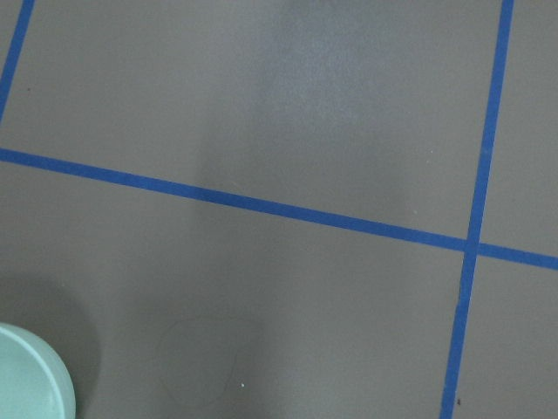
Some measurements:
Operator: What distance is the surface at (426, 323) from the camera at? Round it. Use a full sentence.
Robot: Measured from the camera, the surface at (426, 323) is 32 cm away.
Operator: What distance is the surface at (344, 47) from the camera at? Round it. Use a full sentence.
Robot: Measured from the camera, the surface at (344, 47) is 34 cm away.
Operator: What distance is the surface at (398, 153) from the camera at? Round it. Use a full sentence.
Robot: Measured from the camera, the surface at (398, 153) is 33 cm away.
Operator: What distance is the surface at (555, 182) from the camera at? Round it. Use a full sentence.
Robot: Measured from the camera, the surface at (555, 182) is 33 cm away.
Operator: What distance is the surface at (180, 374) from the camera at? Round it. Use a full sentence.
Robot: Measured from the camera, the surface at (180, 374) is 31 cm away.
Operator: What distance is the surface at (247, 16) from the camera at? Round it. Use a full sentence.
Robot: Measured from the camera, the surface at (247, 16) is 34 cm away.
